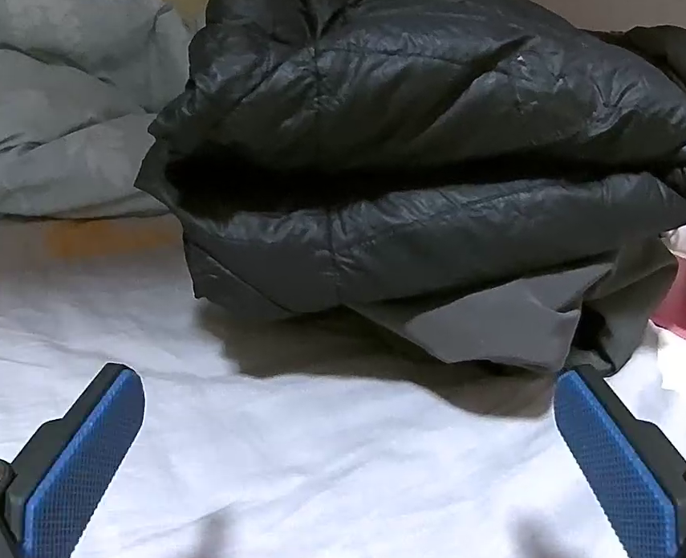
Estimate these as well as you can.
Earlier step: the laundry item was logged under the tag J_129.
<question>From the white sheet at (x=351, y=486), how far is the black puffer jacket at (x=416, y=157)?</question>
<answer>136 millimeters.</answer>
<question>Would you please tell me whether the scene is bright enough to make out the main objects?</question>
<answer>Yes, the scene is lit well enough to make out the main objects.</answer>
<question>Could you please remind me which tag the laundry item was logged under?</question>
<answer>The laundry item was logged under the tag J_129.</answer>
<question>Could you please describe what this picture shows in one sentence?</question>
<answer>A dark, quilted, shiny garment lies bundled on a white sheet, with grey-green fabric behind it and two blue-padded gripper fingers in the foreground.</answer>
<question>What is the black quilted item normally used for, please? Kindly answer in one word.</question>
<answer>Warmth</answer>
